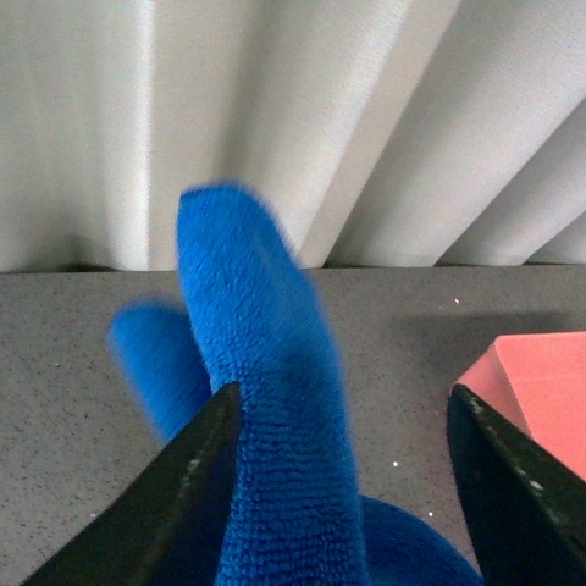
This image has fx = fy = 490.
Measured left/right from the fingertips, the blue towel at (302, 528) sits 8 millimeters to the left.
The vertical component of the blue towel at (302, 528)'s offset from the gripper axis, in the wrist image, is 21 millimeters down.
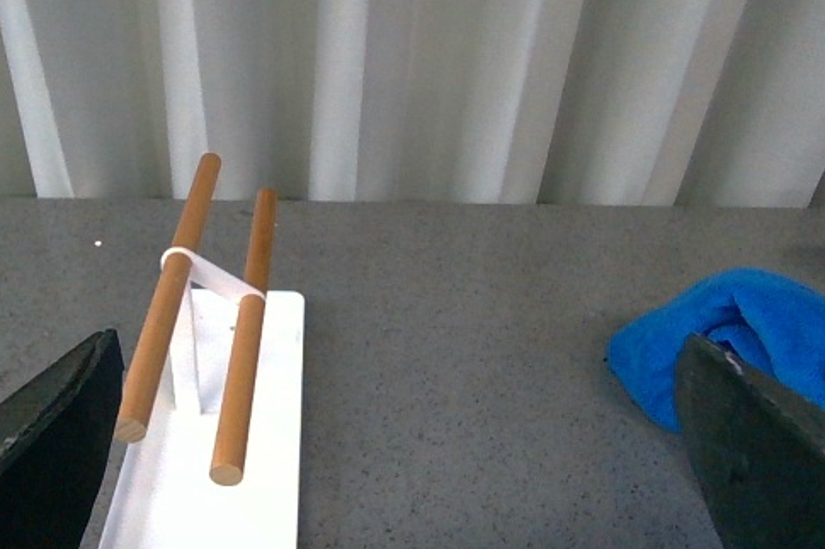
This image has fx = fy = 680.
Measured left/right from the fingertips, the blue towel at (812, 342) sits 267 millimeters to the right.
